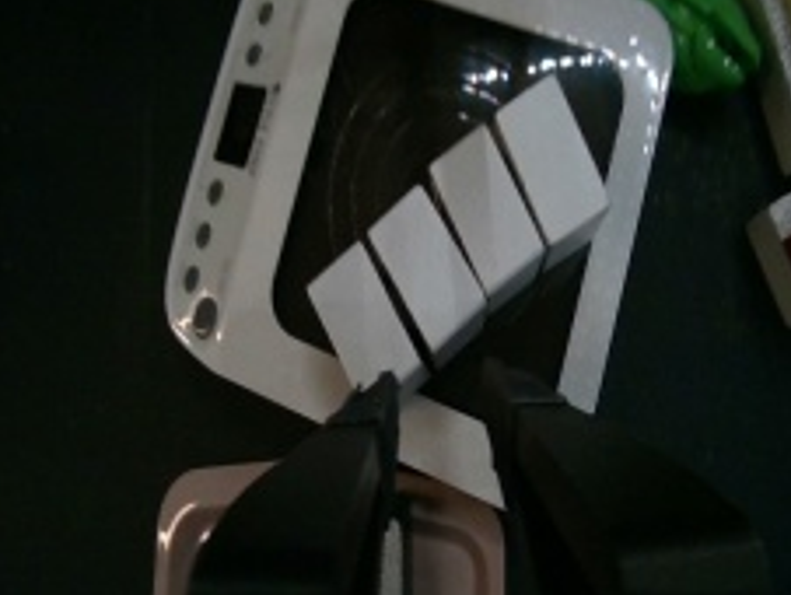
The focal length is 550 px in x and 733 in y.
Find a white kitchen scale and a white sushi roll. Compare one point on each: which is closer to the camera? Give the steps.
White kitchen scale: pixel (281, 92), depth ≈ 21.9 cm
White sushi roll: pixel (474, 232), depth ≈ 17.0 cm
Comparison: 17.0 < 21.9
Answer: white sushi roll
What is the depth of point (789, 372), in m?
0.214
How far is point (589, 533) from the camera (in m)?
0.080
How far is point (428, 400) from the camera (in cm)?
20.0
